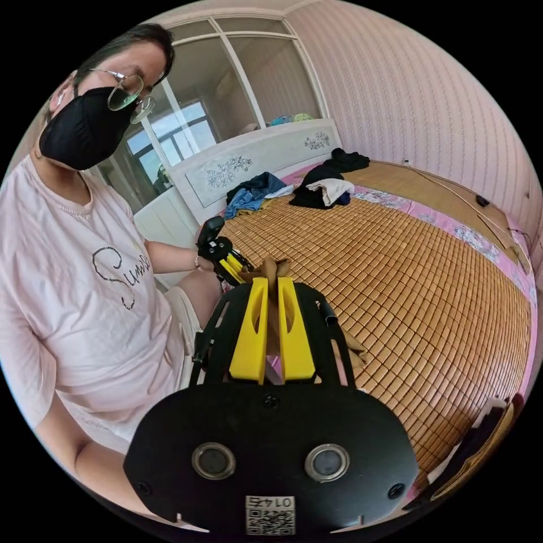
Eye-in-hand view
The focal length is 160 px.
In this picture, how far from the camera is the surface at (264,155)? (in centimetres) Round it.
116 centimetres.
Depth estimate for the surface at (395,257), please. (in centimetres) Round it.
45 centimetres.
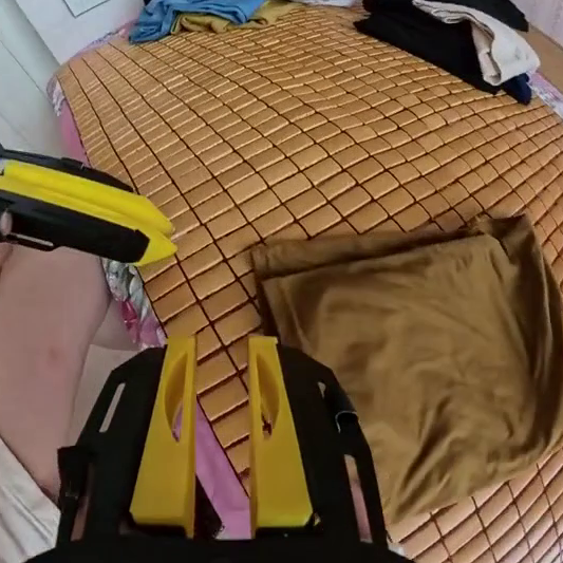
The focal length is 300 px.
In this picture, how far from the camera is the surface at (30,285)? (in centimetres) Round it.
22 centimetres.
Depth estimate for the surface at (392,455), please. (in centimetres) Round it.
18 centimetres.
